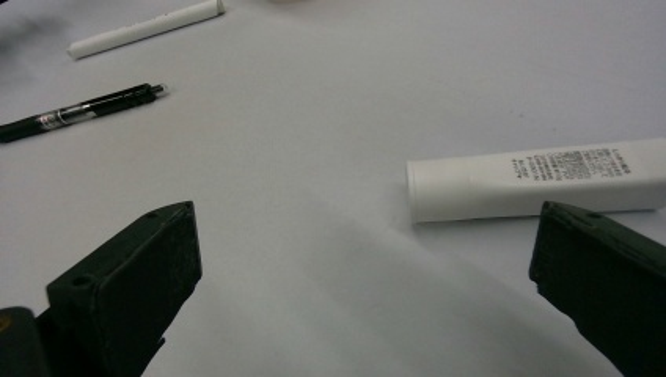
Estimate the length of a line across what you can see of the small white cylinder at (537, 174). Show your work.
Actual size ≈ 2.0 cm
Endpoints: (535, 151), (540, 206)
Apparent size = √((540 - 535)² + (206 - 151)²) = 55 px
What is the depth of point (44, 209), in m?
0.196
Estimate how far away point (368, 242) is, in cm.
14.0
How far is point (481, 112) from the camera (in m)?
0.166
